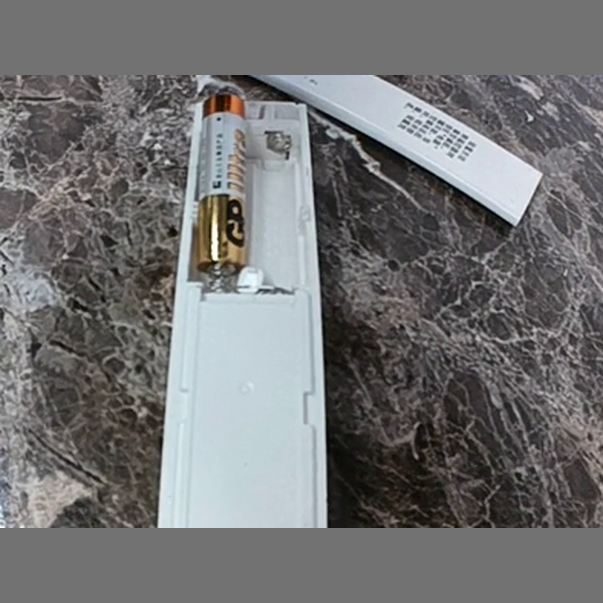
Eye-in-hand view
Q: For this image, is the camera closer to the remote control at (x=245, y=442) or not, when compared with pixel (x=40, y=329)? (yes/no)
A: yes
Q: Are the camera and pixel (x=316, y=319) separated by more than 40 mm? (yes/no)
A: yes
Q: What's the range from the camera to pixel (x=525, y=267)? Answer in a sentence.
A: The z-distance from the camera to pixel (x=525, y=267) is 148 mm.
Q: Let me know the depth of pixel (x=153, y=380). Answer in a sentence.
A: The range from the camera to pixel (x=153, y=380) is 115 mm.
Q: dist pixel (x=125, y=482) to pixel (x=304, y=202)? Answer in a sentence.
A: The segment joining pixel (x=125, y=482) and pixel (x=304, y=202) has a length of 74 mm.
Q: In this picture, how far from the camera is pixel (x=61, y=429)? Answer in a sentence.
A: The image puts pixel (x=61, y=429) at a depth of 106 mm.
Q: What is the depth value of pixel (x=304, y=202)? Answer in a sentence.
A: The camera sees pixel (x=304, y=202) at a depth of 119 mm.
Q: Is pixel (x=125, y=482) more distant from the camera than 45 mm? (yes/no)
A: yes
